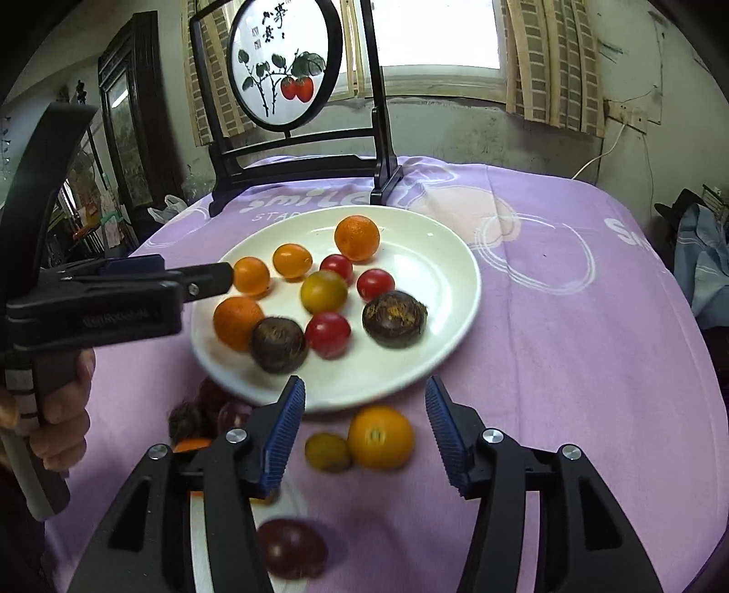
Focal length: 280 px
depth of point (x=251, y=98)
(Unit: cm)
The camera sees point (x=251, y=98) at a depth of 38.7 cm.

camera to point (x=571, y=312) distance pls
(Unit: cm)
Measured from the camera, point (x=571, y=312) is 20.3 cm away.

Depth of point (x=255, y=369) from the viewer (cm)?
Measured from the camera, point (x=255, y=369) is 19.9 cm away.

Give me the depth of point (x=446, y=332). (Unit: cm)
As far as I can tell, point (x=446, y=332) is 19.0 cm from the camera.

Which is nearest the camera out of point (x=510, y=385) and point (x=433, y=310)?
Looking at point (x=510, y=385) and point (x=433, y=310), the camera sits closer to point (x=510, y=385).

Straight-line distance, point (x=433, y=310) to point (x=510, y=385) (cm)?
The estimated distance from point (x=510, y=385) to point (x=433, y=310) is 8.6 cm.

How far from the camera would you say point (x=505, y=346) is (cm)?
Along the camera's viewing axis, point (x=505, y=346) is 19.5 cm out.

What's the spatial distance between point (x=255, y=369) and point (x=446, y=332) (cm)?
Measured in 3D, the distance from point (x=255, y=369) to point (x=446, y=332) is 14.4 cm.

